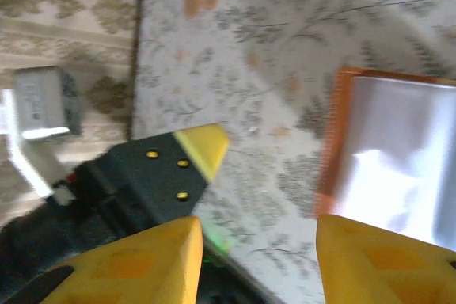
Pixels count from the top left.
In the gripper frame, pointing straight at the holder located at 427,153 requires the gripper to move down.
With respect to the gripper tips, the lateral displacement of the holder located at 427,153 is 105 mm to the right.
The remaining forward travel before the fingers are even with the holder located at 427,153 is 90 mm.
